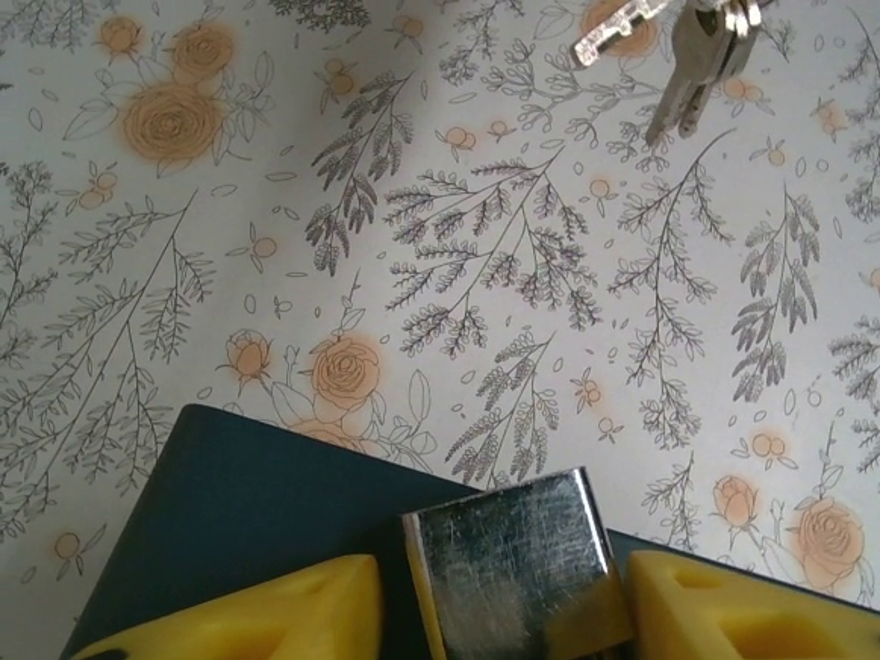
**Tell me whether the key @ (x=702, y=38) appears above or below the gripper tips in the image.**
above

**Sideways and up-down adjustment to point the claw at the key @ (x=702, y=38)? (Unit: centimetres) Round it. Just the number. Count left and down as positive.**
[-4, -8]

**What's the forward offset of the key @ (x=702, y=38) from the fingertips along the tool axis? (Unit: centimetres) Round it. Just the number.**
6

